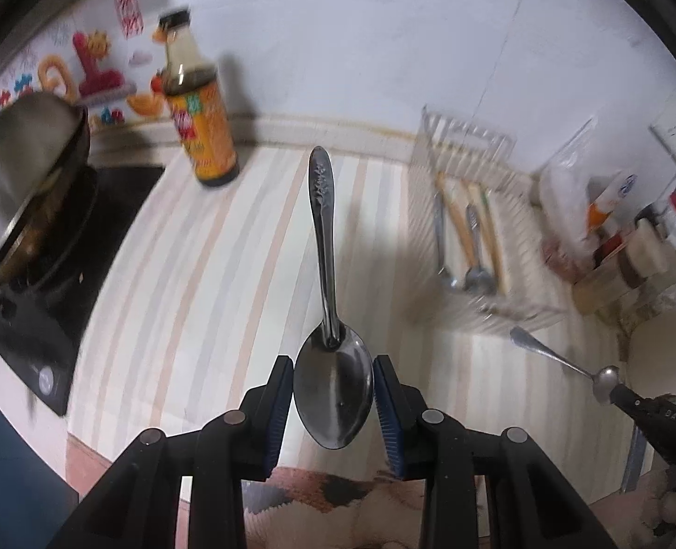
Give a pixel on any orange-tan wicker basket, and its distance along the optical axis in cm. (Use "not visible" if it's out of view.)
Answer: not visible
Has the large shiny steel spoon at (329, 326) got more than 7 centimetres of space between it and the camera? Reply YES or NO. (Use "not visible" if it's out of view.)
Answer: YES
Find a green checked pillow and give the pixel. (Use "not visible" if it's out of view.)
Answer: not visible
